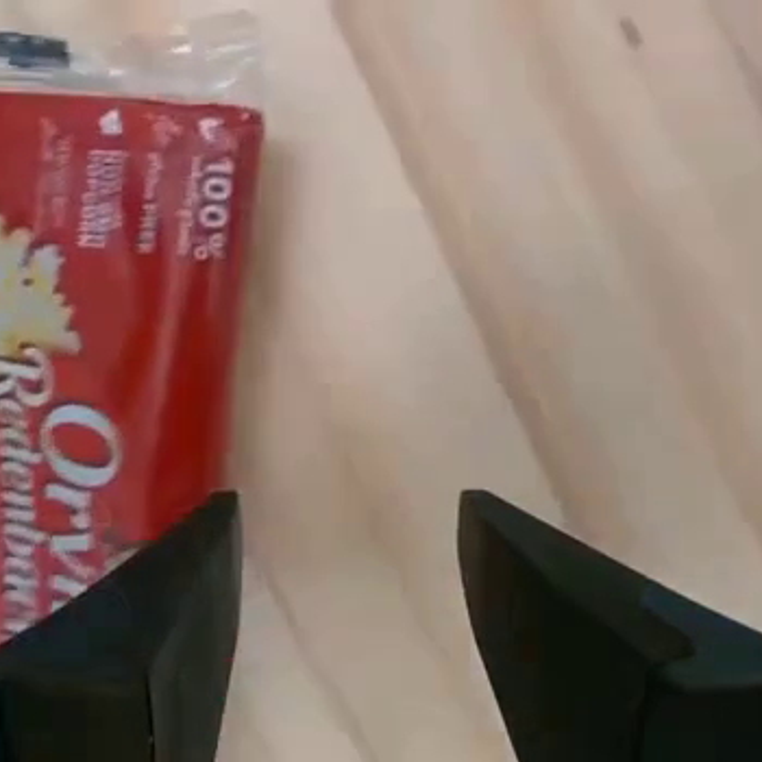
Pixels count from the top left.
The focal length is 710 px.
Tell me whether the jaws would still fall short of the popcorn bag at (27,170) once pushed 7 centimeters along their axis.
no

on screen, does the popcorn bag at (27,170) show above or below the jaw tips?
above

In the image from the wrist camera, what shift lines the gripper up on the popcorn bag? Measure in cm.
left: 5.5 and up: 5.0

